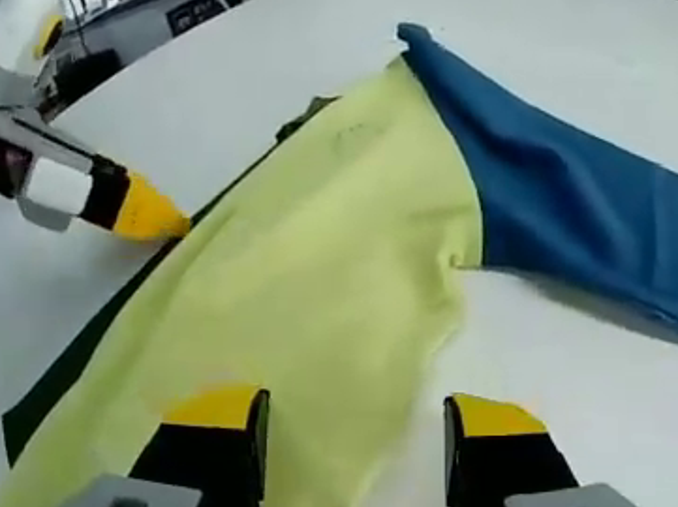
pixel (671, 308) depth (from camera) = 12.5 centimeters.
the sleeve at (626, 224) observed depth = 15.9 centimeters.
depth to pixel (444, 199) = 18.6 centimeters.
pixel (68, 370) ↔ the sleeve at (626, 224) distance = 28.9 centimeters.
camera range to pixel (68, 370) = 16.2 centimeters.
